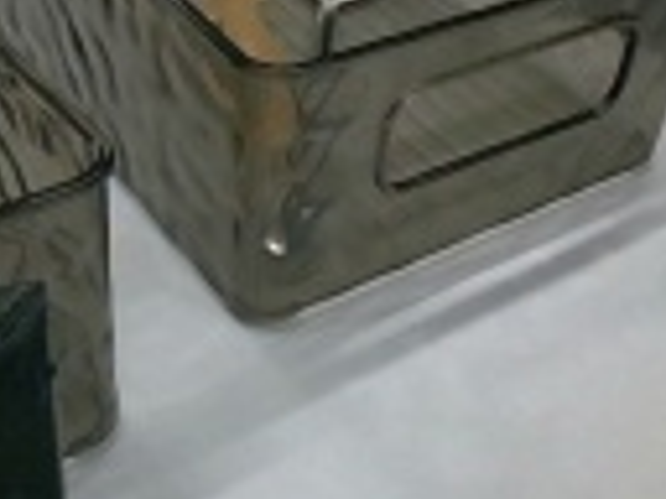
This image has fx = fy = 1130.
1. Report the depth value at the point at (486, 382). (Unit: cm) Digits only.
27.5
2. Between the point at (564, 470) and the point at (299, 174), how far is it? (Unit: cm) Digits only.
9.1
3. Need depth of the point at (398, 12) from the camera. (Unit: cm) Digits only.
40.2
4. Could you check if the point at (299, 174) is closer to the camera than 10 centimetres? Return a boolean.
false
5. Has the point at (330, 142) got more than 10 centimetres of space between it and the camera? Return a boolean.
true
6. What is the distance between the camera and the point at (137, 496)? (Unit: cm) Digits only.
24.3
